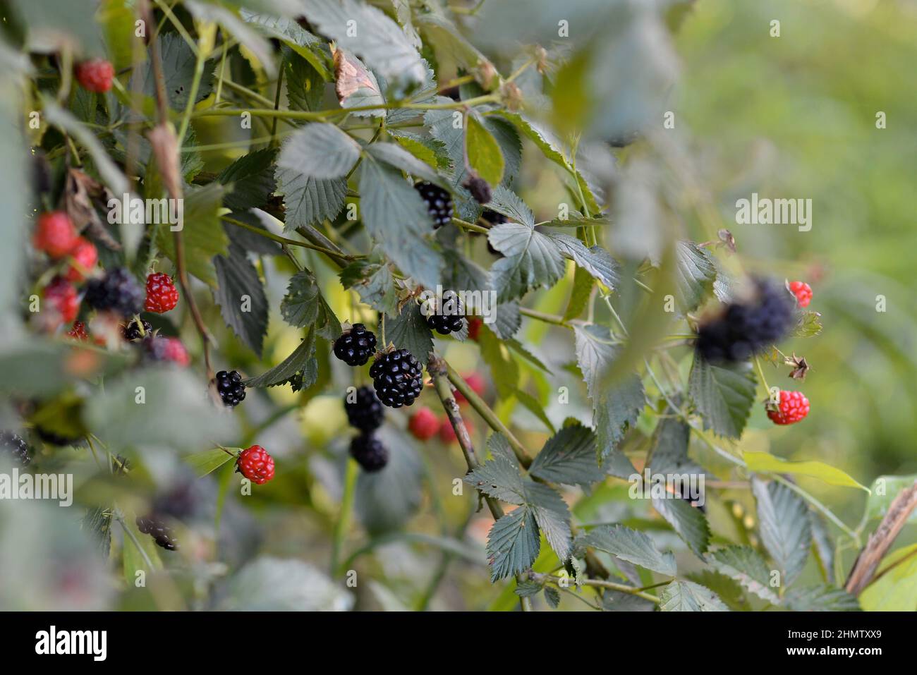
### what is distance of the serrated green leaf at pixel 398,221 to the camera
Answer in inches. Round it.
That's 16 in.

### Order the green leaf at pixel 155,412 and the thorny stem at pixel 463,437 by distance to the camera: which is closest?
The green leaf, I think.

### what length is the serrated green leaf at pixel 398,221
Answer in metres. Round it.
0.07 m or so.

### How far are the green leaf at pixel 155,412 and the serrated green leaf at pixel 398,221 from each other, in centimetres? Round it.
It's about 13 cm.

